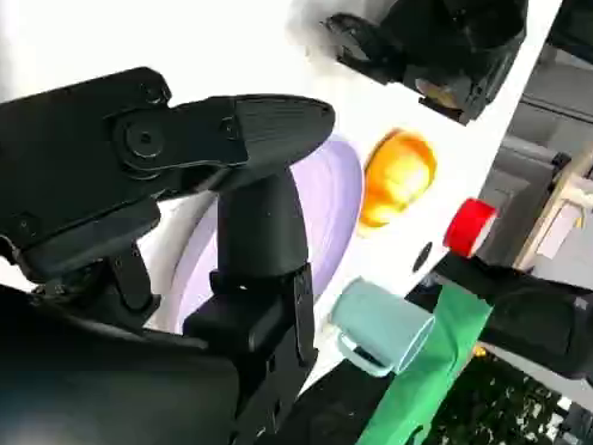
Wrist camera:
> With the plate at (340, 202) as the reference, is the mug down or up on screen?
down
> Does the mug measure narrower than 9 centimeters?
nope
